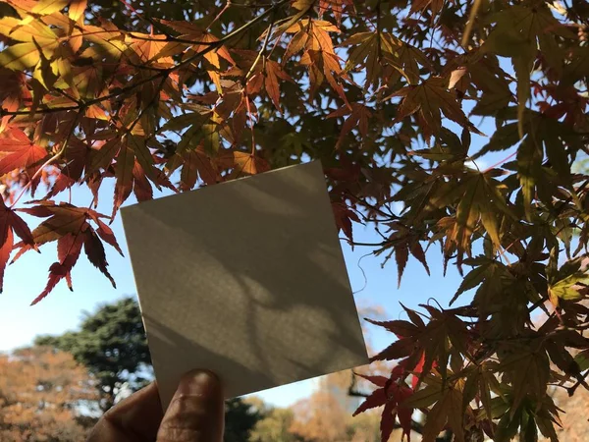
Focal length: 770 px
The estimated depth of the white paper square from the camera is 360mm.
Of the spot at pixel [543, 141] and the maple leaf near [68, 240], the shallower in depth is the spot at pixel [543, 141].
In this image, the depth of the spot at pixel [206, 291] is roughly 362mm.
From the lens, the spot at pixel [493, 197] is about 342mm away.
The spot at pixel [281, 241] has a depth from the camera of 362mm.
